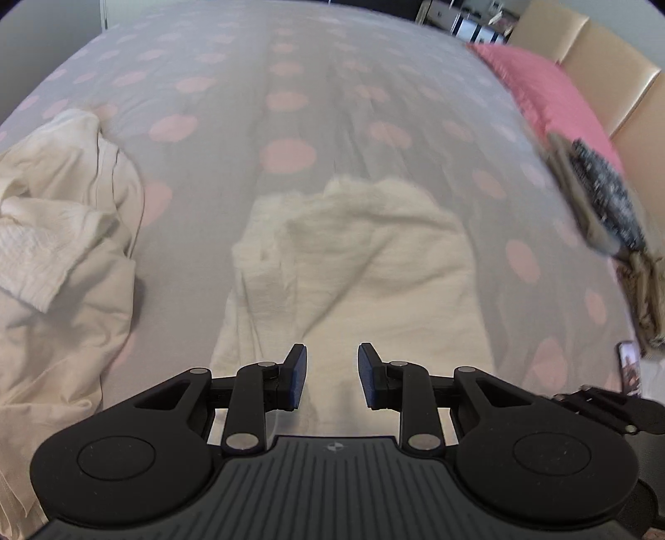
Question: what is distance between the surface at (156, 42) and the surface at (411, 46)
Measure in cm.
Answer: Straight line: 68.8 cm.

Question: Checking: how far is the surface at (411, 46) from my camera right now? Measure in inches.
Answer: It's roughly 26.9 in from the lens.

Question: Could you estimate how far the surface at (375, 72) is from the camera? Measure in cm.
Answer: 52.8 cm from the camera.

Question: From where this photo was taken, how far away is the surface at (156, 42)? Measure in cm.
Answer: Depth: 50.0 cm.

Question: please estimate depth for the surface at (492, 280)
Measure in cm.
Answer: 32.3 cm from the camera.

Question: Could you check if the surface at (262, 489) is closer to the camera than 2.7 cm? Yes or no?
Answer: No

